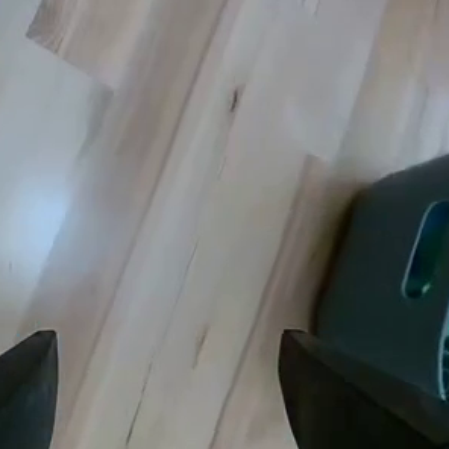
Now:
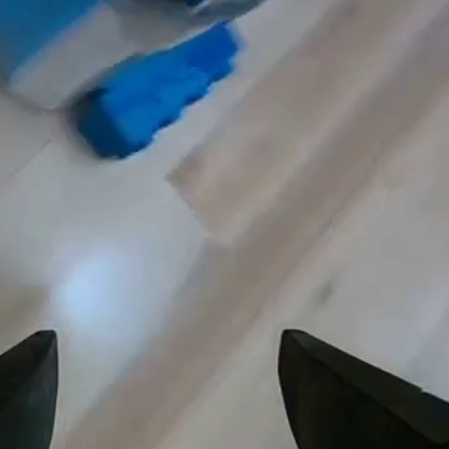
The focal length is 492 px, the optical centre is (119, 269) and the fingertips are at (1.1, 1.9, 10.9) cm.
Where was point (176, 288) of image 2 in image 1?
[79, 147]
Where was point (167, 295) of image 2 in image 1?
[72, 156]
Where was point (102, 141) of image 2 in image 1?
out of view
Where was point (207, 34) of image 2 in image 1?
out of view
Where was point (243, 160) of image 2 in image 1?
out of view
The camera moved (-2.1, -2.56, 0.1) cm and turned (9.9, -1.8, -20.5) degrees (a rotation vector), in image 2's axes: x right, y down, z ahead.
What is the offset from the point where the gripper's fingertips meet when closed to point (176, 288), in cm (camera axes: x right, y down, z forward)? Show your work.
Match in image 1: (79, 147)
Lens distortion: small
Without the rotation = (79, 147) rotated by (-9.9, 1.8, 20.5) degrees = (124, 229)
Shift in y = 229 − 288 = -59 px
Pixels from centre = 229 − 269 = -40 px
Depth = (focal length × move down − pixels from centre × move ahead) ÷ shift = (492 × (-2.56) − (-40) × 0.1) ÷ (-59) = (-1259.52 − (-4)) ÷ (-59) = -1255.52 ÷ (-59) = 21.3 cm
Right of the camera = (x − centre x) × depth ÷ focal length = (176 − 119) × 21.3 ÷ 492 = 2.5 cm
Down from the camera = (y − centre y) × depth ÷ focal length = (288 − 269) × 21.3 ÷ 492 = 0.8 cm
From the fingertips = (right, down, depth) − fingertips = (2.5, 0.8, 21.3) − (1.1, 1.9, 10.9) = (1.4, -1.1, 10.4) cm
If I closed now, would that point be between the fingertips? no
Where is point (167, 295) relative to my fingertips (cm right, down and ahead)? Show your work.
Match in image 1: (72, 156)
Lens distortion: small
Without the rotation = (72, 156) rotated by (-9.9, 1.8, 20.5) degrees = (115, 235)
Shift in y = 235 − 295 = -60 px
Pixels from centre = 235 − 269 = -34 px
Depth = (focal length × move down − pixels from centre × move ahead) ÷ shift = (492 × (-2.56) − (-34) × 0.1) ÷ (-60) = (-1259.52 − (-3.4)) ÷ (-60) = -1256.12 ÷ (-60) = 20.9 cm
Right of the camera = (x − centre x) × depth ÷ focal length = (167 − 119) × 20.9 ÷ 492 = 2.0 cm
Down from the camera = (y − centre y) × depth ÷ focal length = (295 − 269) × 20.9 ÷ 492 = 1.1 cm
From the fingertips = (right, down, depth) − fingertips = (2.0, 1.1, 20.9) − (1.1, 1.9, 10.9) = (0.9, -0.8, 10.0) cm
If I closed now, would that point be between the fingertips? no
